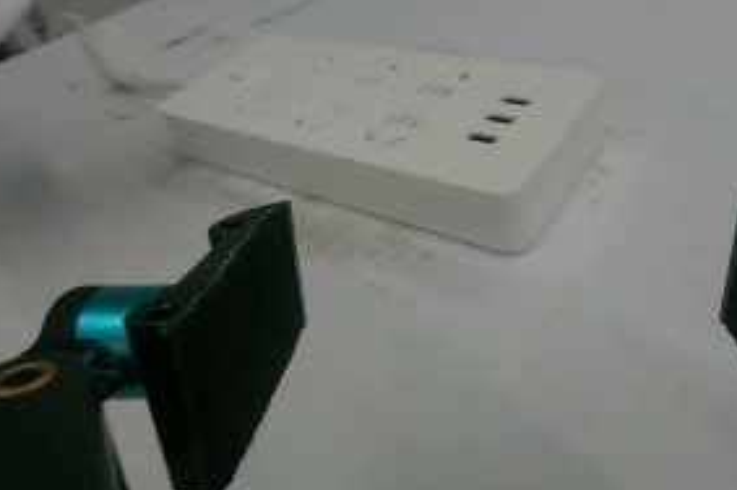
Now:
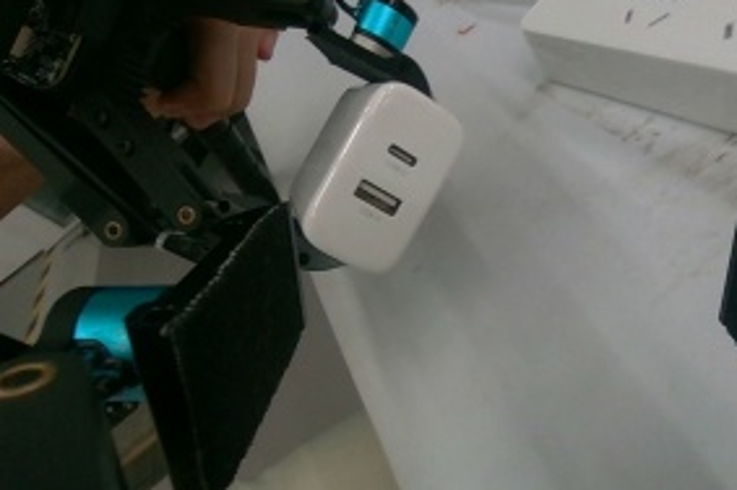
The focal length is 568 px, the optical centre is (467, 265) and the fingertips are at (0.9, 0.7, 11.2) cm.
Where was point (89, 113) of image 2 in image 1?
out of view
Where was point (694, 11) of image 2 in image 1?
[281, 108]
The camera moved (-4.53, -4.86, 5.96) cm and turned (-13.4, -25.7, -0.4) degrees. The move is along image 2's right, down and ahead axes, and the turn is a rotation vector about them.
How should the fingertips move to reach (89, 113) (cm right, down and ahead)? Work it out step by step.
In image 1: out of view, so can't triangulate
Estimated depth ~ 16.1 cm
Right of the camera = (x - centre x) * depth / focal length = (89 - 467) * 16.1 / 568 = -10.7 cm
Down from the camera = (y - centre y) * depth / focal length = (113 - 265) * 16.1 / 568 = -4.3 cm
Offset = (right, down, depth) - fingertips = (-10.7, -4.3, 16.1) - (0.9, 0.7, 11.2) = (-11.6, -5.0, 4.9) cm
Between the fingers? no
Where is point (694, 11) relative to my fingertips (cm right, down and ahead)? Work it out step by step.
In image 1: (281, 108)
Lens distortion: small
With the camera's turn undone = (281, 108) rotated by (13.4, 25.7, 0.4) degrees = (540, -39)
Parallax in x = 540 - 694 = -154 px
Pixels from centre = 540 - 467 = 73 px
Depth = (focal length * move right - pixels from centre * move ahead) / parallax = (568 * (-4.53) - 73 * 5.96) / (-154) = (-2573.04 - 435.08) / (-154) = -3008.12 / (-154) = 19.5 cm
Right of the camera = (x - centre x) * depth / focal length = (694 - 467) * 19.5 / 568 = 7.8 cm
Down from the camera = (y - centre y) * depth / focal length = (11 - 265) * 19.5 / 568 = -8.7 cm
Offset = (right, down, depth) - fingertips = (7.8, -8.7, 19.5) - (0.9, 0.7, 11.2) = (6.9, -9.4, 8.3) cm
Between the fingers? no
